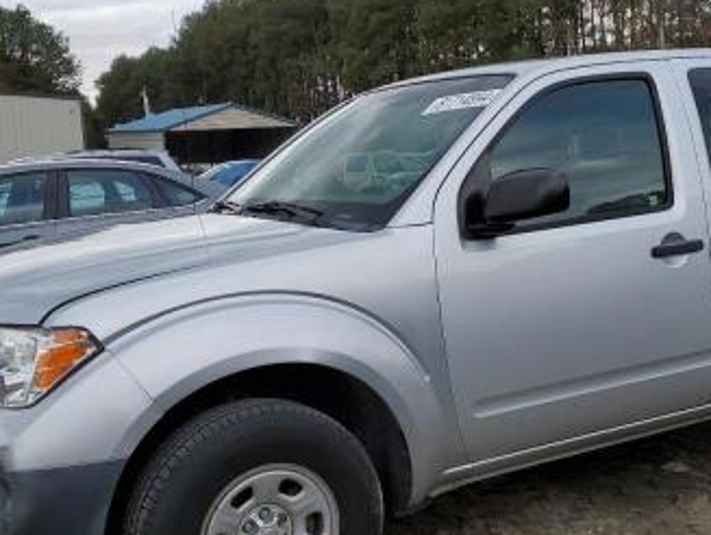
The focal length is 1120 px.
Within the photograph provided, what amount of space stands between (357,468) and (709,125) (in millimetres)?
2111

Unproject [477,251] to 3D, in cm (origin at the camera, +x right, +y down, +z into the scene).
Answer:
(42, -6, 384)

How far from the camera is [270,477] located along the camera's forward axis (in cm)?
339

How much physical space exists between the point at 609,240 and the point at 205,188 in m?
6.33

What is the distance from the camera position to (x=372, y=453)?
380 centimetres

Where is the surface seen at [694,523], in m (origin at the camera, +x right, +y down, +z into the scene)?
(1.37, 1.03, 4.36)

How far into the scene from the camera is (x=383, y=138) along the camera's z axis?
444 centimetres

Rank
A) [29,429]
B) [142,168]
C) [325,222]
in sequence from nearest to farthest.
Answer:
[29,429]
[325,222]
[142,168]

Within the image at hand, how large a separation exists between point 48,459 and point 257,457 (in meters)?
0.58

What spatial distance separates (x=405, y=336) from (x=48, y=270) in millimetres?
1162

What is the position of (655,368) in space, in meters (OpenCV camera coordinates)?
(1.15, 0.38, 4.18)

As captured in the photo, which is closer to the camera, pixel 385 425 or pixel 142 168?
pixel 385 425

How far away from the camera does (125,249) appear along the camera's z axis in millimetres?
3873

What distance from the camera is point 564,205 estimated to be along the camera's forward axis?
3.75 meters

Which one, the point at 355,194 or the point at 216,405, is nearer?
the point at 216,405

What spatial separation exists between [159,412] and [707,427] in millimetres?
3391

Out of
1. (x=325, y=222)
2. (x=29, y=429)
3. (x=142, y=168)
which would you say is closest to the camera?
(x=29, y=429)

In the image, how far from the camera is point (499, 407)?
3872 millimetres

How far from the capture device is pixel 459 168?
3.94 meters

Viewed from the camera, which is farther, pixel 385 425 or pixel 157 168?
pixel 157 168

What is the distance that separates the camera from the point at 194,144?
7362cm

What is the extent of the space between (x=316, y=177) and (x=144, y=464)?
5.07 ft

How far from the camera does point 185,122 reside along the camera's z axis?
67.6m
